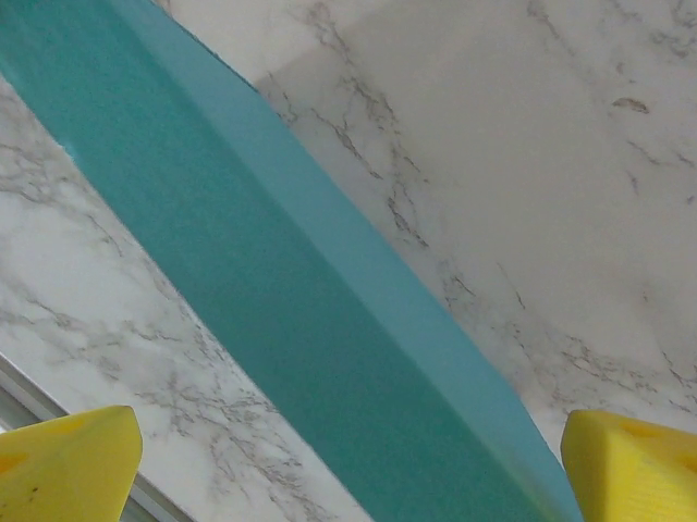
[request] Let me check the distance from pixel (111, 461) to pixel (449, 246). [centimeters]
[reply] 16.0
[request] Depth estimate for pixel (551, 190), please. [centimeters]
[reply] 19.3
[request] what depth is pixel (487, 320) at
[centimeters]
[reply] 20.6
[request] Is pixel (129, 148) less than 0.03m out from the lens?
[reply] no
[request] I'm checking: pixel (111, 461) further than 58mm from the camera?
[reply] yes
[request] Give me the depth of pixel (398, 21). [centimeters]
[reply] 19.4
